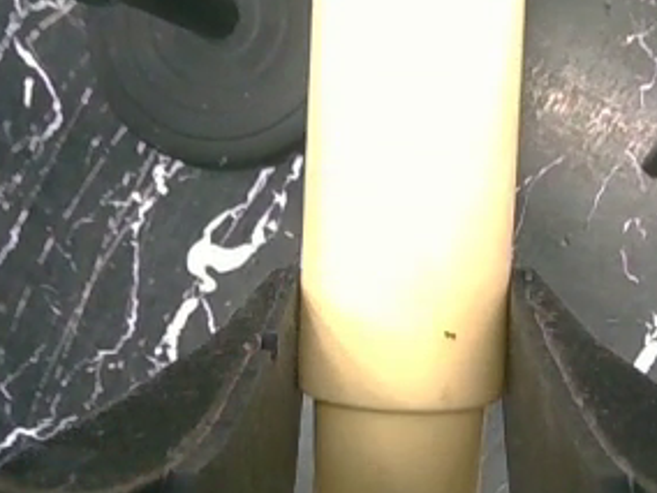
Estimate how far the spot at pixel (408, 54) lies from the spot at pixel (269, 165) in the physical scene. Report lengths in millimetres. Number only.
223
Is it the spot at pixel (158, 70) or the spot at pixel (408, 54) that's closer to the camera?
spot at pixel (408, 54)
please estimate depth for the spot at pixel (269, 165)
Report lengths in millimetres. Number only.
342
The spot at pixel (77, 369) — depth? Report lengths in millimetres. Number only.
369
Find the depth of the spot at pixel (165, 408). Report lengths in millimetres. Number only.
90
